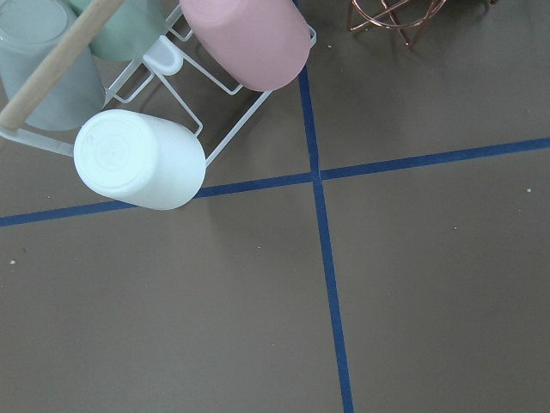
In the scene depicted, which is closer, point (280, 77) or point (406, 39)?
point (280, 77)

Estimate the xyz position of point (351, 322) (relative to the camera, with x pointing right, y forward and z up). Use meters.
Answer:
(0.075, 0.398, -0.113)

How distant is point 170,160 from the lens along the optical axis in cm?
27.2

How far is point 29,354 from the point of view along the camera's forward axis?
1.435ft

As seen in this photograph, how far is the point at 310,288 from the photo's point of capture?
1.321 feet

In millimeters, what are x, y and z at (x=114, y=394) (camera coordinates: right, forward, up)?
(-172, 426, -198)

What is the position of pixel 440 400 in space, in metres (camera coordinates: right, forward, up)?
(0.160, 0.388, -0.186)

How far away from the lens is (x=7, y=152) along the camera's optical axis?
0.442 metres

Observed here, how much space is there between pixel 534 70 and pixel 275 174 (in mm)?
266

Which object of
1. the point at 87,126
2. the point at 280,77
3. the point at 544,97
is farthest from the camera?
the point at 544,97

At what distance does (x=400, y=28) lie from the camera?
391 mm

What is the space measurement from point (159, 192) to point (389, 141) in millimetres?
232

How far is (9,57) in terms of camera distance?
0.277 metres

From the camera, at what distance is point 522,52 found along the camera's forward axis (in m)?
0.380

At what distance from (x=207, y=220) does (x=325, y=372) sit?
194 millimetres

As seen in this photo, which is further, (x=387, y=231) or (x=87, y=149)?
(x=387, y=231)

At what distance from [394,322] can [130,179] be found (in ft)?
0.927

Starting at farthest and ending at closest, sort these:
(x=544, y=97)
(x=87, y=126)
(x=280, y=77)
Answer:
(x=544, y=97) > (x=280, y=77) > (x=87, y=126)

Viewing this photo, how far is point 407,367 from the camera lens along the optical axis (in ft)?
1.284

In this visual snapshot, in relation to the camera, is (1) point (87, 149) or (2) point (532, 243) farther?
(2) point (532, 243)

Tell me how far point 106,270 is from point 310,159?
247mm

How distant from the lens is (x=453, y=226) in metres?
0.387

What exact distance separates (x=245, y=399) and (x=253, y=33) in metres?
0.343
